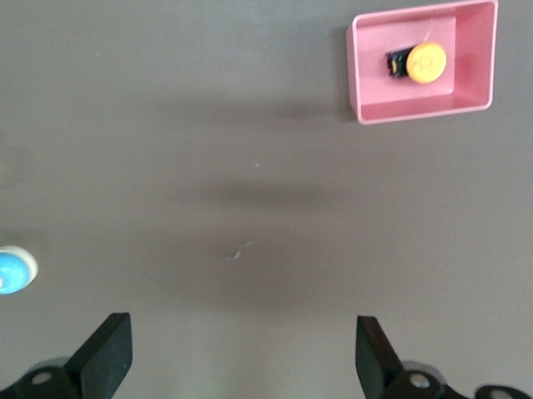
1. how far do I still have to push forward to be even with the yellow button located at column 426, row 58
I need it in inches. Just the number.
9.2
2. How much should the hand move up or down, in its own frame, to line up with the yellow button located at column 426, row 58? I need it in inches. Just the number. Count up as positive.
6.3
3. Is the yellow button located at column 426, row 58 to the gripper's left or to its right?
right
